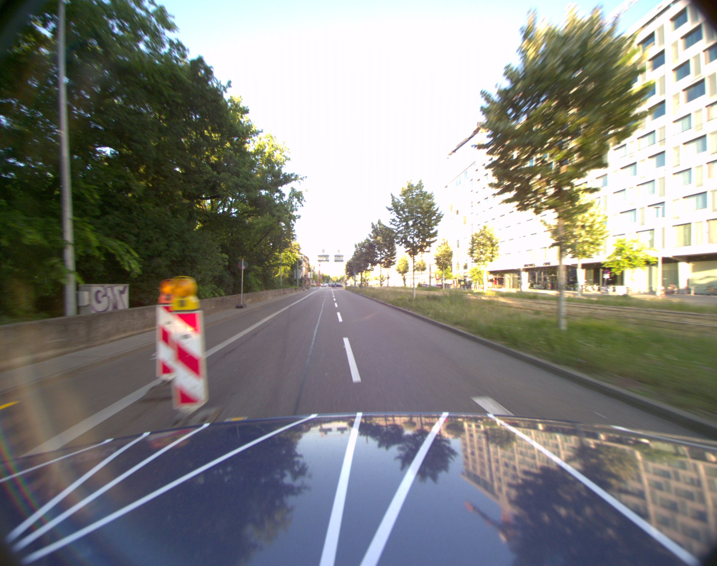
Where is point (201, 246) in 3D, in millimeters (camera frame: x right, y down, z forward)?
(-7331, -1703, 11951)

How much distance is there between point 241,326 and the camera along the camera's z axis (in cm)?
1026

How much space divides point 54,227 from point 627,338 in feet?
43.1

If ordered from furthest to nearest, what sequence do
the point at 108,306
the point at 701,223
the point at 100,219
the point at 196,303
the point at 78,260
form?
the point at 701,223 → the point at 196,303 → the point at 100,219 → the point at 108,306 → the point at 78,260

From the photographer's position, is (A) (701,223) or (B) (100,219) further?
(A) (701,223)

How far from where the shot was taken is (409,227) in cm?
1565

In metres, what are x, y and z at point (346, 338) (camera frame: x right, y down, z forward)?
(-0.36, 1.64, 7.56)

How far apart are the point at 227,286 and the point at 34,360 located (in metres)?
11.1

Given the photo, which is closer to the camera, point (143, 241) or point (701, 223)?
point (143, 241)

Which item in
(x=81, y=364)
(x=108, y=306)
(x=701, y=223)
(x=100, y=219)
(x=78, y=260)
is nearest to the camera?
(x=81, y=364)

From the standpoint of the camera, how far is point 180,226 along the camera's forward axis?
1086cm

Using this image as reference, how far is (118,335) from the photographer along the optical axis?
681 centimetres

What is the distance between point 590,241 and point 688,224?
22.7 meters

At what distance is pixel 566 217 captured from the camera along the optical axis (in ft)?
17.9

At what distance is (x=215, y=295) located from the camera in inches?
482

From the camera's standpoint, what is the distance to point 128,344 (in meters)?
7.05

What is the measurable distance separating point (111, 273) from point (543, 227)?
42.7 feet

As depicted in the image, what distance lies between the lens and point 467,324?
746cm

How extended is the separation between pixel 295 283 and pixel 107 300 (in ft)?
137

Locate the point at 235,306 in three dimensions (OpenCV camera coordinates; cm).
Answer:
(-728, 138, 1513)

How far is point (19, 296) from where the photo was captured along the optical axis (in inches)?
243

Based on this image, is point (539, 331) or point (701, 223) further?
point (701, 223)

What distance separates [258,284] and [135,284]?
14604 millimetres
